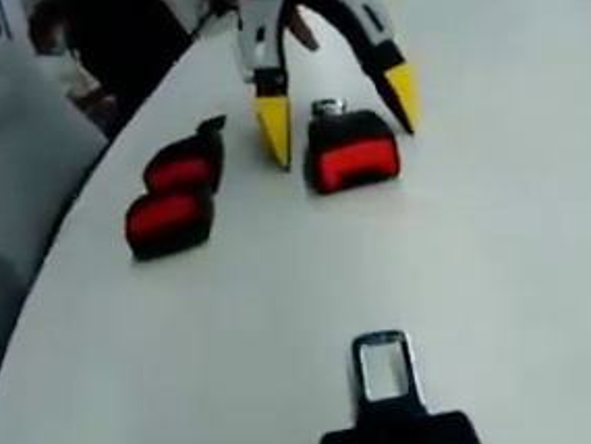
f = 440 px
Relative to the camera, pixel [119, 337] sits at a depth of 21 cm.
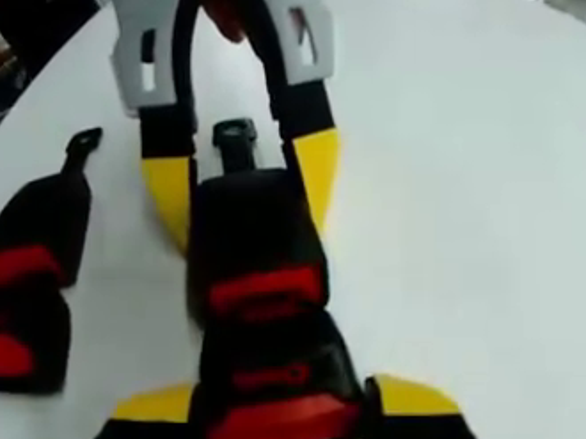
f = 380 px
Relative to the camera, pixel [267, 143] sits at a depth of 24 cm.
